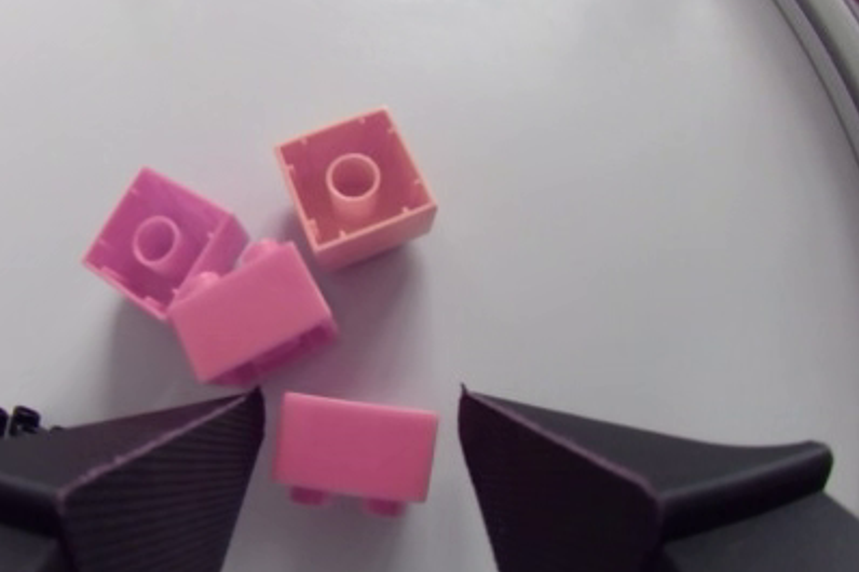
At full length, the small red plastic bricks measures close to 0.032 m.
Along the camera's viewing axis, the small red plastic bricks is 0.093 m out.
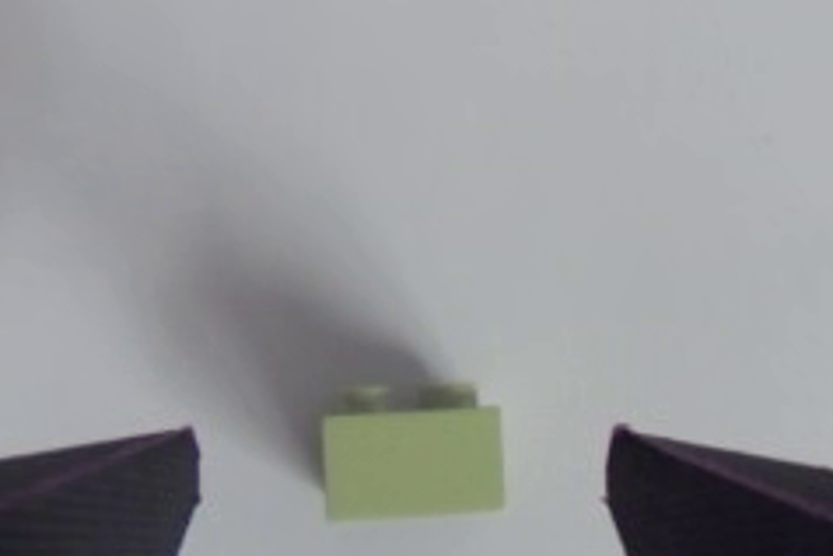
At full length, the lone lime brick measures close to 0.031 m.
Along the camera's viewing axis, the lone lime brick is 0.133 m out.
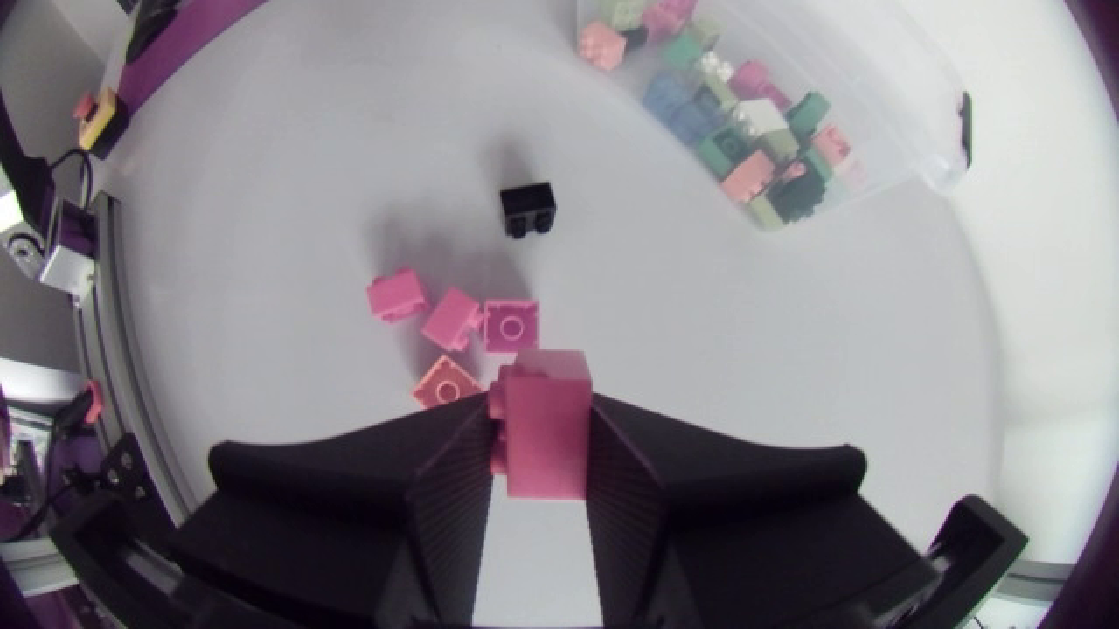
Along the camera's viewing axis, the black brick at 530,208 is 0.232 m out.
